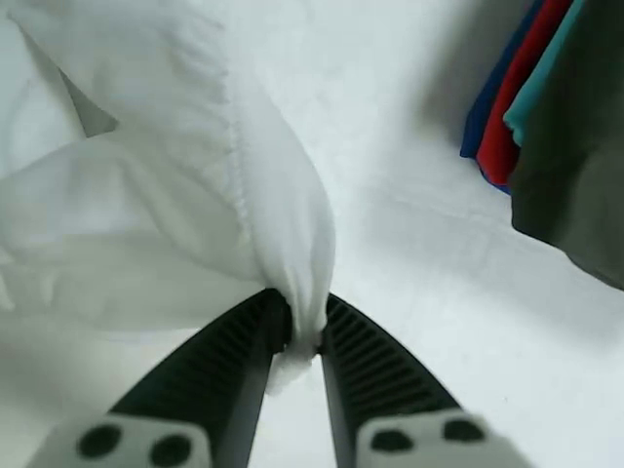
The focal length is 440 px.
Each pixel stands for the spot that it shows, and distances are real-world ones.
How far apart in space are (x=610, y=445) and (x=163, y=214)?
0.929 ft

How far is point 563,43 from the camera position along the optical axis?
6.42 inches

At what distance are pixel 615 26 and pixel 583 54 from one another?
12 millimetres

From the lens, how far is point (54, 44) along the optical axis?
0.148 m

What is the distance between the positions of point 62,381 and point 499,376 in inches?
9.34

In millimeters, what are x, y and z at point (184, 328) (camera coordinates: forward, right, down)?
(172, -47, 39)

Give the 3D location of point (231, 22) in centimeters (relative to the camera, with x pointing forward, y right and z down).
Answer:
(20.2, -3.4, -9.3)

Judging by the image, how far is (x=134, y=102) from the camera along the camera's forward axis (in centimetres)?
14.7

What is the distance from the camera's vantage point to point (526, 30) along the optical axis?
0.658ft

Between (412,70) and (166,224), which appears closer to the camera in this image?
(166,224)

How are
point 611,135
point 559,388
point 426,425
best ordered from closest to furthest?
point 426,425
point 611,135
point 559,388

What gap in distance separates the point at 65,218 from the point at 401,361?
13.2 cm

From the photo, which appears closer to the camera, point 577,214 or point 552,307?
point 577,214

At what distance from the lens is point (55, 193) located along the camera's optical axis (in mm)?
158

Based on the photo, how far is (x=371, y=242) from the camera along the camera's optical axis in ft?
0.745

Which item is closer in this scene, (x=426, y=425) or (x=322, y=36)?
(x=426, y=425)

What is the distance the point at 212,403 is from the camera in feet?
0.233

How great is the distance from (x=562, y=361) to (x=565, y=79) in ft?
0.533

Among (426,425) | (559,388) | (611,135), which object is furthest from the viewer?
(559,388)

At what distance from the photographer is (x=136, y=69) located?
147 millimetres

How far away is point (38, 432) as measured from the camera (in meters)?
0.244

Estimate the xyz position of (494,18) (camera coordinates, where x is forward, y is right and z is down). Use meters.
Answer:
(0.205, 0.087, -0.097)

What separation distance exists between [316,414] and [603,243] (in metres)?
0.167
